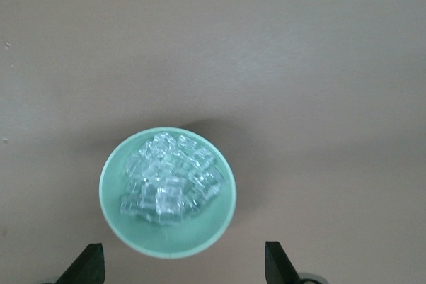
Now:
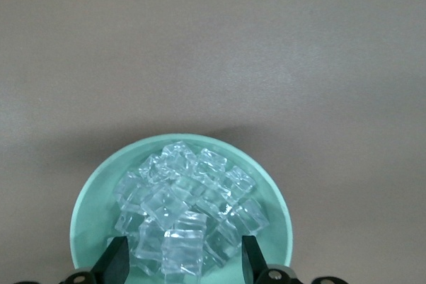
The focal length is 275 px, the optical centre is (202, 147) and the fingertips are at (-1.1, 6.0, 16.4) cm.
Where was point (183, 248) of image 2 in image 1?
[168, 197]
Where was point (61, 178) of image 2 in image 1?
[87, 160]
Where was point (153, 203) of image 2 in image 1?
[149, 172]
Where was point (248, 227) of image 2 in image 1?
[211, 186]
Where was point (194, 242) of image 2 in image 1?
[175, 193]
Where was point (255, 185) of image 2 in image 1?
[215, 158]
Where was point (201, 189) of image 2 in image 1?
[181, 162]
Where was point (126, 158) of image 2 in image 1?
[130, 144]
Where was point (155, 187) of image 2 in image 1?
[150, 161]
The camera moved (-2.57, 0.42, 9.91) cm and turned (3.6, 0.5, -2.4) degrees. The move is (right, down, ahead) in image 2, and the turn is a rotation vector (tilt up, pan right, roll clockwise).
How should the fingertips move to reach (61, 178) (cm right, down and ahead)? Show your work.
In image 1: (87, 160)
Lens distortion: small
With the camera's turn undone = (87, 160) rotated by (-3.6, -0.5, 2.4) degrees = (83, 173)
Disparity in x = 83 − 61 = 22 px
Pixels from centre = 83 − 202 = -119 px
Depth = (focal length × move right − pixels from centre × move ahead) ÷ disparity = (275 × (-2.57) − (-119) × 9.91) ÷ 22 = (-706.75 − (-1179.29)) ÷ 22 = 472.54 ÷ 22 = 21.5 cm
Right of the camera ≈ -11.2 cm
Down from the camera ≈ 2.5 cm
From the fingertips = (right, down, depth) − fingertips = (-11.2, 2.5, 21.5) − (-1.1, 6.0, 16.4) = (-10.1, -3.5, 5.1) cm
Between the fingers? no
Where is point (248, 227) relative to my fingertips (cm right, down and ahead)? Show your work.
In image 1: (211, 186)
Lens distortion: small
With the camera's turn undone = (211, 186) rotated by (-3.6, -0.5, 2.4) degrees = (207, 204)
Disparity in x = 207 − 248 = -41 px
Pixels from centre = 207 − 202 = 5 px
Depth = (focal length × move right − pixels from centre × move ahead) ÷ disparity = (275 × (-2.57) − 5 × 9.91) ÷ (-41) = (-706.75 − 49.55) ÷ (-41) = -756.3 ÷ (-41) = 18.4 cm
Right of the camera = (x − centre x) × depth ÷ focal length = (248 − 202) × 18.4 ÷ 275 = 3.1 cm
Down from the camera = (y − centre y) × depth ÷ focal length = (227 − 147) × 18.4 ÷ 275 = 5.4 cm
From the fingertips = (right, down, depth) − fingertips = (3.1, 5.4, 18.4) − (-1.1, 6.0, 16.4) = (4.2, -0.6, 2.0) cm
Between the fingers? no
